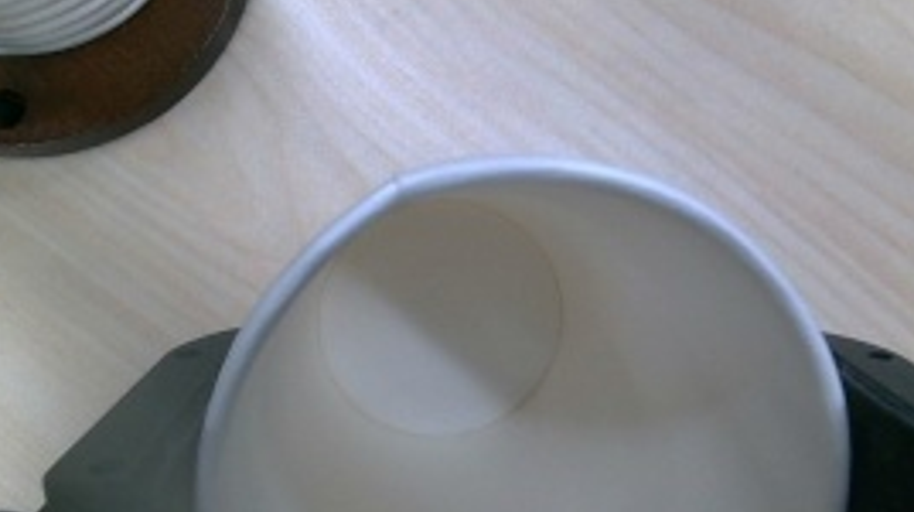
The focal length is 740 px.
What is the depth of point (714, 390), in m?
0.091
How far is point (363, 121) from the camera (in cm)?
17.3
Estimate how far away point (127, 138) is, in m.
0.168
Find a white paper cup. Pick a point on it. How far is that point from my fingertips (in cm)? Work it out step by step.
Where the fingertips would meet: pixel (514, 370), depth ≈ 11.2 cm
White paper cup: pixel (523, 479), depth ≈ 11.9 cm
Ahead = object depth − fingertip depth = 11.9 − 11.2 = 0.7 cm
Right of the fingertips ≈ 0.2 cm
Down from the fingertips ≈ 1.8 cm
Total distance = √(ahead² + right² + down²) = √(0.7² + 0.2² + 1.8²) = 1.9 cm
